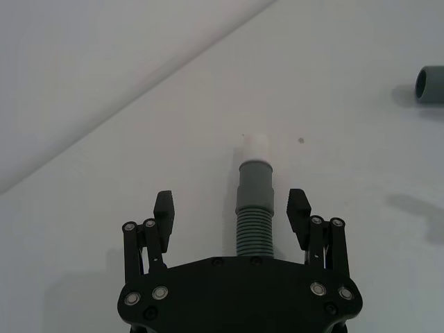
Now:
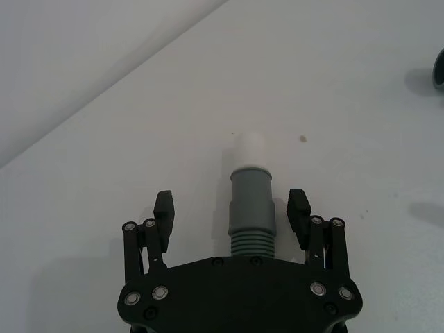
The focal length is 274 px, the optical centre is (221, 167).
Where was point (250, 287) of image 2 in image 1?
on the gripper
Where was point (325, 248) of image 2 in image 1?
on the gripper
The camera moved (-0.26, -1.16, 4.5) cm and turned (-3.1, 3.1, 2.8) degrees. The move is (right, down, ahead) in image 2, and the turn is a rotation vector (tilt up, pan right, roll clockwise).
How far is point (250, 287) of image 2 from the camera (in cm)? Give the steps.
In image 1: it moves with the camera, so can't triangulate
Estimated depth ≈ 10.4 cm
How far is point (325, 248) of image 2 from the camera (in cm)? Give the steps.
In image 1: it moves with the camera, so can't triangulate
Estimated depth ≈ 14.1 cm
